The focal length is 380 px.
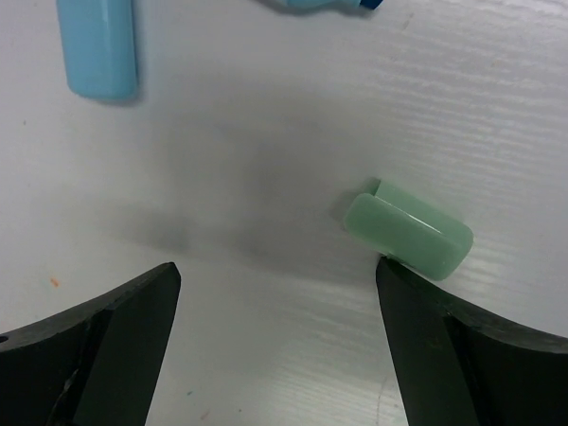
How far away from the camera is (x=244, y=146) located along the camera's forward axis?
0.463ft

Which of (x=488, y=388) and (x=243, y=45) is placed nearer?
(x=488, y=388)

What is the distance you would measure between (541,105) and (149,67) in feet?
0.440

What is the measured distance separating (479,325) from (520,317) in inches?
3.25

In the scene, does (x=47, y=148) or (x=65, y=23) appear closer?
(x=65, y=23)

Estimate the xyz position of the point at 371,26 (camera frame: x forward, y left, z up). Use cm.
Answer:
(11.8, -2.8, 5.9)

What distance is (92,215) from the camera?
0.167 m

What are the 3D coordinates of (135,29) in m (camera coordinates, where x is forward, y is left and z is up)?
(0.134, 0.053, 0.065)

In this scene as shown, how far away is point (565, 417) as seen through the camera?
0.052 m

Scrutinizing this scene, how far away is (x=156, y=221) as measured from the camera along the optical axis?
16.1 cm

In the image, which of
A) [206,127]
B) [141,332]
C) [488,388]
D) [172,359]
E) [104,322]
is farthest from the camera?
[172,359]

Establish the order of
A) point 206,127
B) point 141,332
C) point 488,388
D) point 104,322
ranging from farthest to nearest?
1. point 206,127
2. point 141,332
3. point 104,322
4. point 488,388

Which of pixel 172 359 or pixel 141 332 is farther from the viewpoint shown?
pixel 172 359

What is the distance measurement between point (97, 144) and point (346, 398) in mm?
159

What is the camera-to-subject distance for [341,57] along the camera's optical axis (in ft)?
0.405

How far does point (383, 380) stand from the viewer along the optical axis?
0.168 metres

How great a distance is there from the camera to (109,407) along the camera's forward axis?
0.093 metres

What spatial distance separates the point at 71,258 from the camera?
179mm

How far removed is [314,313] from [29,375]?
0.373ft

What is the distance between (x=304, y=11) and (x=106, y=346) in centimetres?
11.3

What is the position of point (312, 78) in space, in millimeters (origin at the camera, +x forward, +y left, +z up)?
(128, -10, 46)

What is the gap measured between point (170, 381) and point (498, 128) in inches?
7.49

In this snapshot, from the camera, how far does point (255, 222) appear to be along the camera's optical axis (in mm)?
152
